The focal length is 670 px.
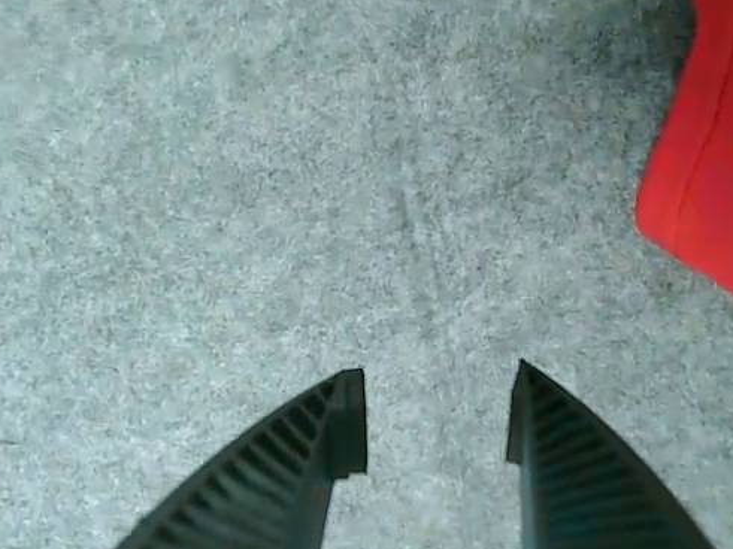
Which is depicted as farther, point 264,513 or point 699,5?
point 699,5

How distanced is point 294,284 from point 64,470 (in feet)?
0.507

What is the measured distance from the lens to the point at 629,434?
0.250 m

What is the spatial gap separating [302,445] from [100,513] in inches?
10.41

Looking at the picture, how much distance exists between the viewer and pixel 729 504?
9.50 inches

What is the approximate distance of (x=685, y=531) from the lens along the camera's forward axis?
0.274 ft

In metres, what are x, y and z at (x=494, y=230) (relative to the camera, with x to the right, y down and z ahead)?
(0.049, -0.017, 0.254)

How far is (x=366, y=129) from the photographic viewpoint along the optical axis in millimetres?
262

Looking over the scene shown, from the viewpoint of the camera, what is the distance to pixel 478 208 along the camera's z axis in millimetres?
255

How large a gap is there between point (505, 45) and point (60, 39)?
0.190 m

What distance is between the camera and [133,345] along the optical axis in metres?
0.311

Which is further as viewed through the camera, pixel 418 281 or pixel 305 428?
pixel 418 281

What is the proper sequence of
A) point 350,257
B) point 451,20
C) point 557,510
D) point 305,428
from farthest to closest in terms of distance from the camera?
point 350,257 > point 451,20 > point 305,428 > point 557,510

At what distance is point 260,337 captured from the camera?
29.1 centimetres

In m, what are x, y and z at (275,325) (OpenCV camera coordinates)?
(-0.039, 0.022, 0.288)

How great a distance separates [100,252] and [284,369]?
9.9cm

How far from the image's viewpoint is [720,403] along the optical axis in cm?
23.9

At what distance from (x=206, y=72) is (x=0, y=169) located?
11.3 centimetres

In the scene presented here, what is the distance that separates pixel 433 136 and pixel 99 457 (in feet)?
0.713

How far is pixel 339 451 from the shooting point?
12.1 cm

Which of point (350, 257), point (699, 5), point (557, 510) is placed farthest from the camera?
point (350, 257)

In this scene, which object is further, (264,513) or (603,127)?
(603,127)

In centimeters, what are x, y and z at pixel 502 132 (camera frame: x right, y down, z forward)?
(5.0, -5.3, 24.7)
